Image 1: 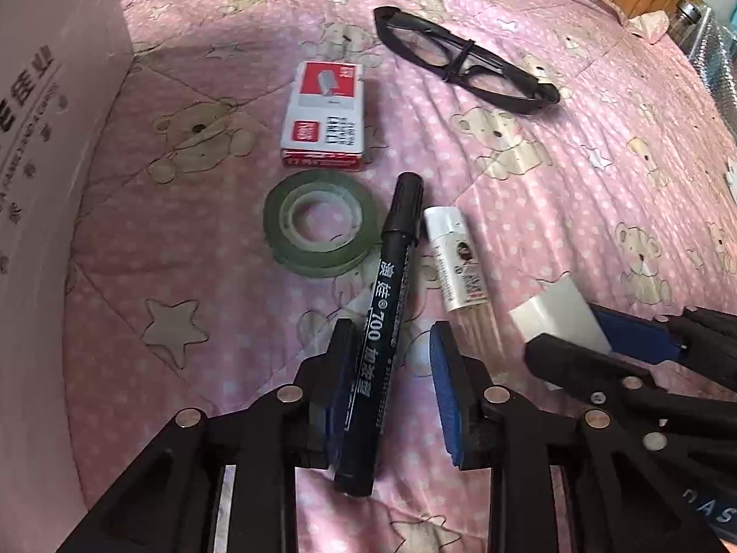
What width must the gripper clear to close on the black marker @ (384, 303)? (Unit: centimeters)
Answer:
That'd be about 1.3 centimetres.
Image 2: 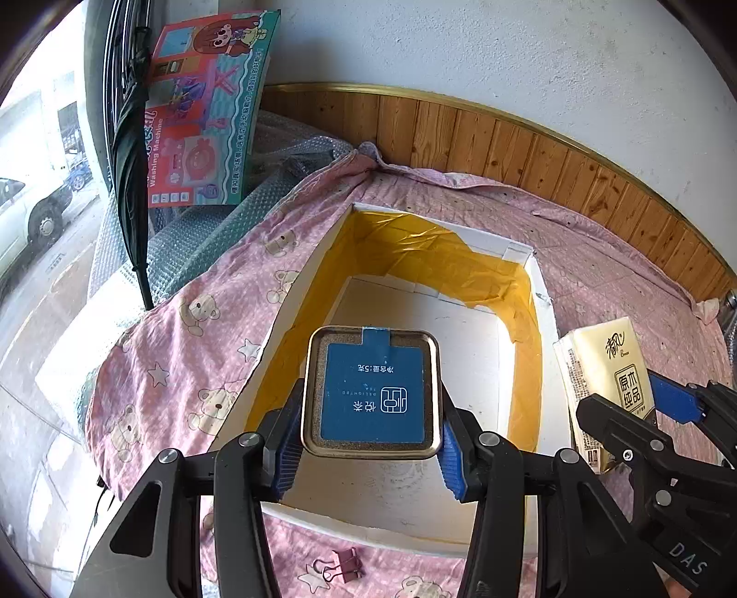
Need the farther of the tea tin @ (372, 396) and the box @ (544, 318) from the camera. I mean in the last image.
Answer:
The box is further away.
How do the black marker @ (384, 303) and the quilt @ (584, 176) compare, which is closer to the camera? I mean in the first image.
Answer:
It's the black marker.
